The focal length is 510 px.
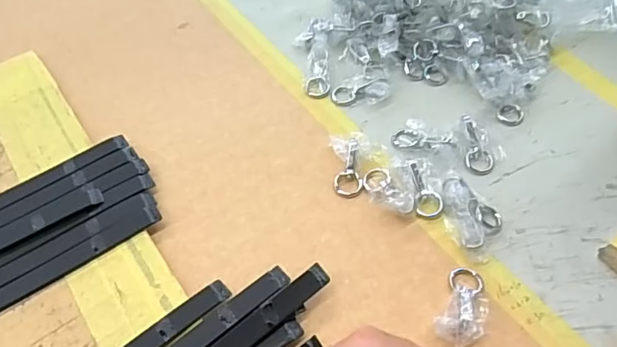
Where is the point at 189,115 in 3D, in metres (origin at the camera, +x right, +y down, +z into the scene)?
(-0.107, -0.052, 0.447)

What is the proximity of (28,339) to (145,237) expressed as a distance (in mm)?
100

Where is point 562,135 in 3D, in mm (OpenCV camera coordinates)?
(211, -32, 437)

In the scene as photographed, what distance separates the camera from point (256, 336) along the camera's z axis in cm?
31.2

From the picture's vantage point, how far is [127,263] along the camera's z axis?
34.9cm

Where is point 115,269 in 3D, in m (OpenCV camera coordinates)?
(-0.136, 0.068, 0.347)

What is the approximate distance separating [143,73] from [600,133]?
406 millimetres

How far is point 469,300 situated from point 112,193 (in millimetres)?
265

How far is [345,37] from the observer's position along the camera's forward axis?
0.492 meters

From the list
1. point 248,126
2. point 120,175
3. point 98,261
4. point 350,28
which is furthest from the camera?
point 350,28

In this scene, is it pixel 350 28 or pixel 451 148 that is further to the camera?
pixel 350 28

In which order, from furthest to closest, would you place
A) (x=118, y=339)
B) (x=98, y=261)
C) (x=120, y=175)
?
(x=120, y=175)
(x=98, y=261)
(x=118, y=339)

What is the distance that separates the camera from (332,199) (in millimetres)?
394

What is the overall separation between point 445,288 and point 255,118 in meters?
0.212

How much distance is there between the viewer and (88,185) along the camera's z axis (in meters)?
0.383

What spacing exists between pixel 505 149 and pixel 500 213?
64 mm

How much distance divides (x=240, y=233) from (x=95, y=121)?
6.85 inches

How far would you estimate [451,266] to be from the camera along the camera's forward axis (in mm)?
359

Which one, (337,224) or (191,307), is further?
(337,224)

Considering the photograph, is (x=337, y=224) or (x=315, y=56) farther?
(x=315, y=56)

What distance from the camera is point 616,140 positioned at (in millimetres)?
435

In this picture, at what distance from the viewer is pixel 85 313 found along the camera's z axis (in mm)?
328

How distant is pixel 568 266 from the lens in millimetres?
362
